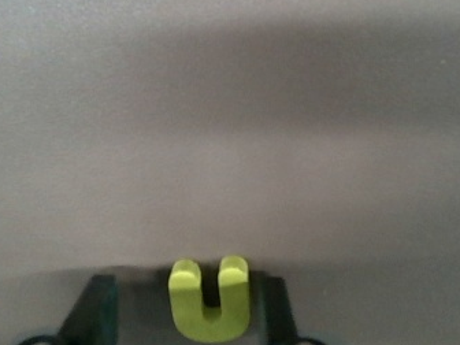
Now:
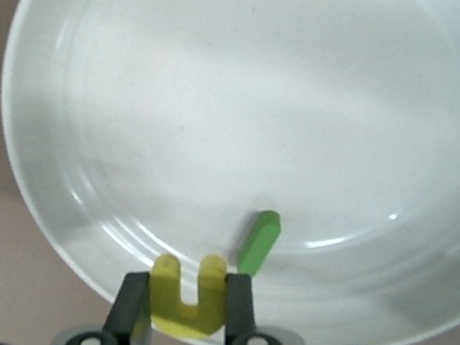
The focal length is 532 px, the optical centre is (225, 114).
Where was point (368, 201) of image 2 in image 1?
out of view
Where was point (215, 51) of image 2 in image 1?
out of view
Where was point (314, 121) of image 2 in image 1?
out of view
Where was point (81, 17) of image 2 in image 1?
out of view
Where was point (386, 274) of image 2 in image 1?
out of view
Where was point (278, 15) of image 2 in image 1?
out of view
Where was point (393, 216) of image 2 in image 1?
out of view
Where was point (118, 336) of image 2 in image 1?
on the gripper
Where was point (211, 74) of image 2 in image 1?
out of view
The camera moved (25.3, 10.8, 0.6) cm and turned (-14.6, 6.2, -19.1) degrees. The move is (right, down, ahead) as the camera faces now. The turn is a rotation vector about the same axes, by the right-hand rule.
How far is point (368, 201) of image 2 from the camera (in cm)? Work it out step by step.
In image 1: out of view, so can't triangulate
Depth ≈ 20.8 cm
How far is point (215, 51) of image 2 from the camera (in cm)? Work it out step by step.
In image 1: out of view, so can't triangulate
Depth ≈ 18.3 cm
